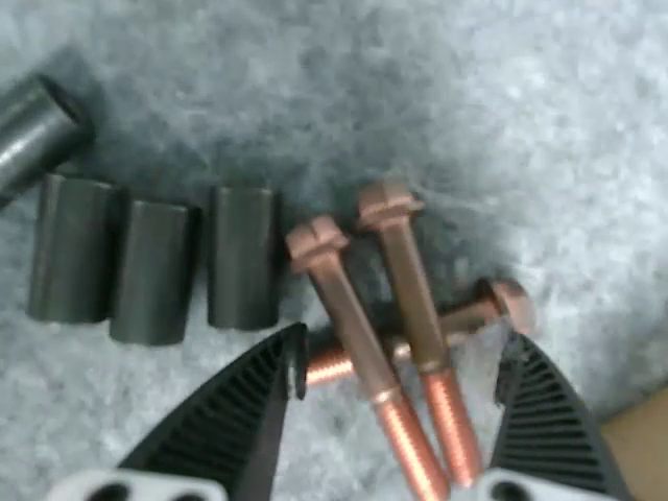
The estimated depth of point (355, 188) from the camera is 13 cm.
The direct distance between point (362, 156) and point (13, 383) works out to 11 cm.
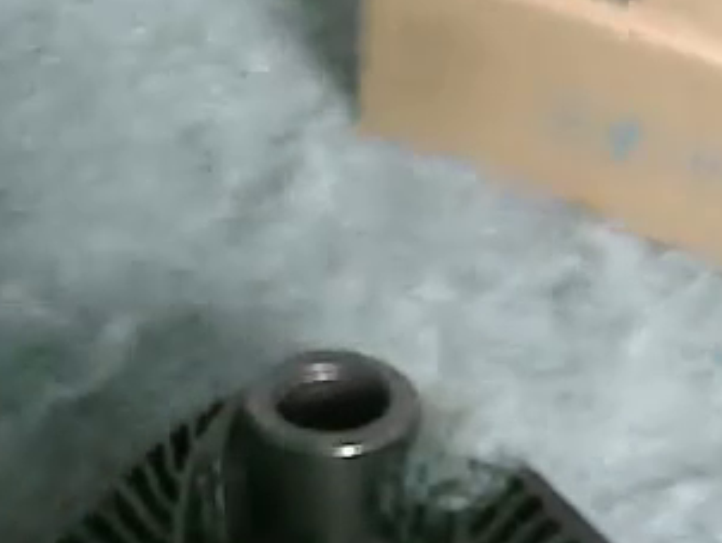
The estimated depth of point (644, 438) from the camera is 18 cm.
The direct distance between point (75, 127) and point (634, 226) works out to 10 cm.
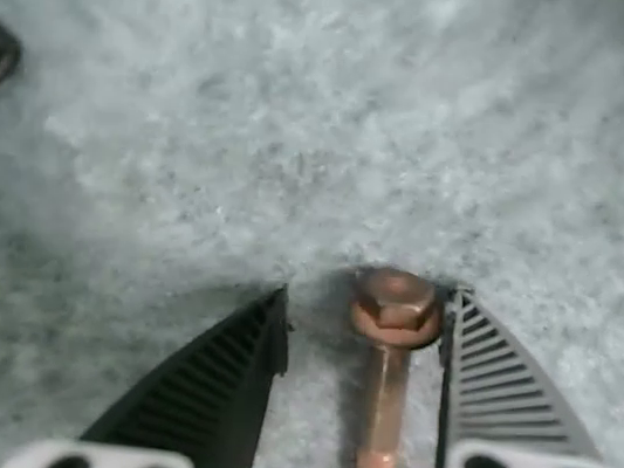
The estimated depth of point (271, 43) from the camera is 11 cm.
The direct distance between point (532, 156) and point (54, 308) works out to 12 cm.
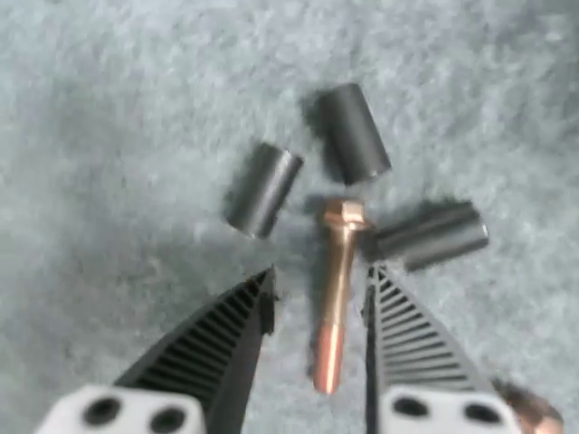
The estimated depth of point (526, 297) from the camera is 14 cm.
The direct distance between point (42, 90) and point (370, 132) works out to 15 cm.
